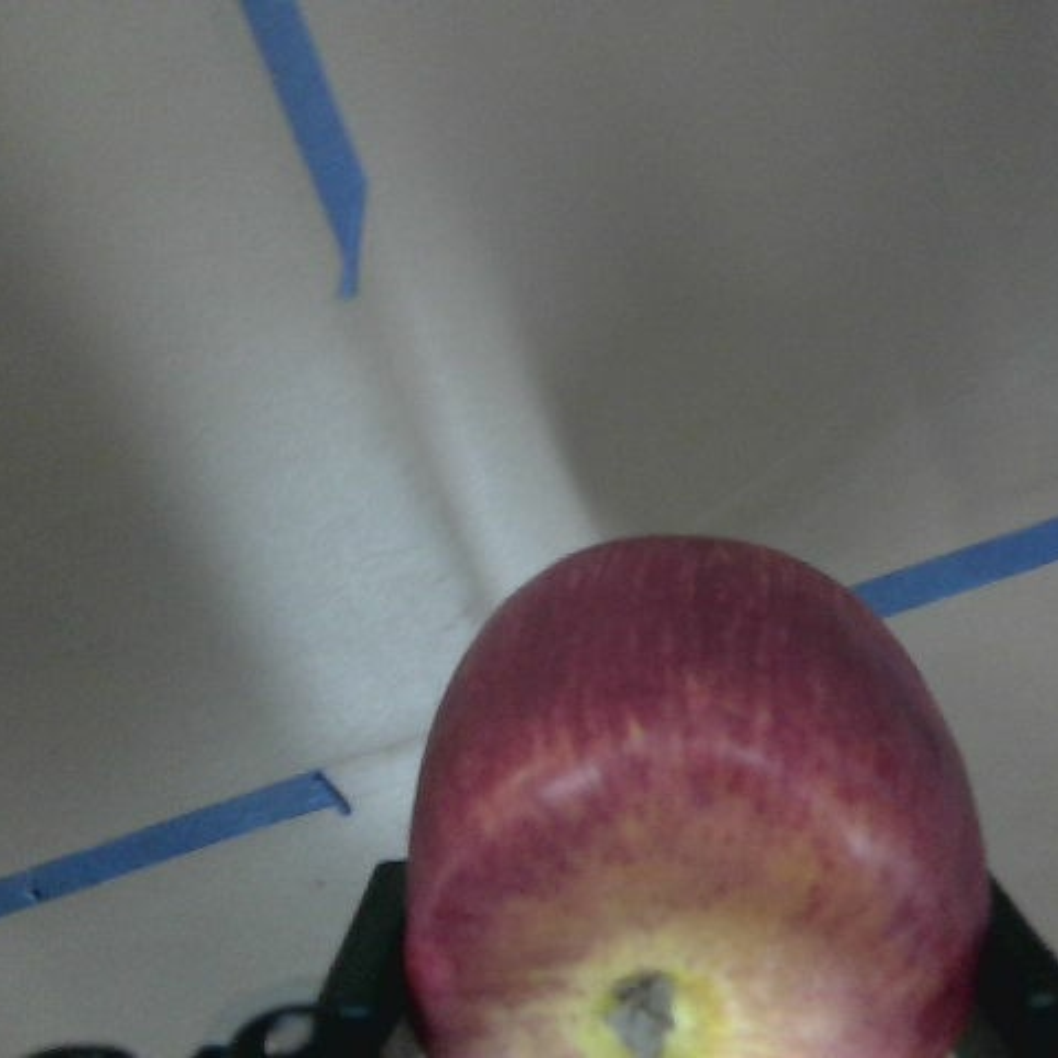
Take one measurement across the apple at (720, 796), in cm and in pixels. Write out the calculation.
Real size ~ 6.9 cm
Opposite edges: (417, 796), (970, 796)
Size in the image = 970 - 417 = 553 px
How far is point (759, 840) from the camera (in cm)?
11.1
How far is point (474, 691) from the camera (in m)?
0.13
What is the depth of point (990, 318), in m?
0.20
